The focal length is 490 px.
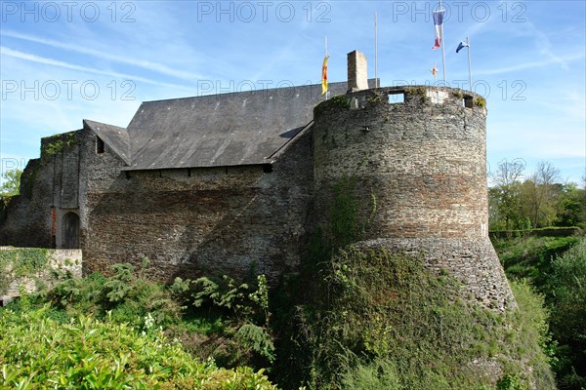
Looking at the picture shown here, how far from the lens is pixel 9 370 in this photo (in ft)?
18.7

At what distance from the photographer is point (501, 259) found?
84.1 feet

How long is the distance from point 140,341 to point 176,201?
41.3 ft

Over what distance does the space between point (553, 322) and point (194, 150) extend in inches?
583

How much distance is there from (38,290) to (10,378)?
15949mm

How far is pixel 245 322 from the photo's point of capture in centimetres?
1584

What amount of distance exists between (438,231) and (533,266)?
12.9 m

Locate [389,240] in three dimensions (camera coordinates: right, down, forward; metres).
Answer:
(2.78, 1.31, 14.05)

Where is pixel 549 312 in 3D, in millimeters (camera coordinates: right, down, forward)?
(8529, 3915, 16156)

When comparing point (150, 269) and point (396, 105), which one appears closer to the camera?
point (396, 105)

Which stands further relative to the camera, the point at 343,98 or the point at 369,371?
the point at 343,98

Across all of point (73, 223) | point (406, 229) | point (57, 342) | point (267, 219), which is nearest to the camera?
point (57, 342)

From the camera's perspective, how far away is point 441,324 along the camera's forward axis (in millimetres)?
12773

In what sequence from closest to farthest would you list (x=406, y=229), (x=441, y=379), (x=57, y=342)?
1. (x=57, y=342)
2. (x=441, y=379)
3. (x=406, y=229)

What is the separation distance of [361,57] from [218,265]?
9475 mm

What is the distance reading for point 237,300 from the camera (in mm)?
17203

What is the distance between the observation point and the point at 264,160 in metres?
18.2

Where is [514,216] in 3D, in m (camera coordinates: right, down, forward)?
(18.62, 1.85, 40.88)

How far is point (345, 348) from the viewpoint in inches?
501

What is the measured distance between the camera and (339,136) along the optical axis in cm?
1519

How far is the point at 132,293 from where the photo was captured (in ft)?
59.8

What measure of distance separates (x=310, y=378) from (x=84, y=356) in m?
7.73

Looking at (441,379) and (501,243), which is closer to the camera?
(441,379)
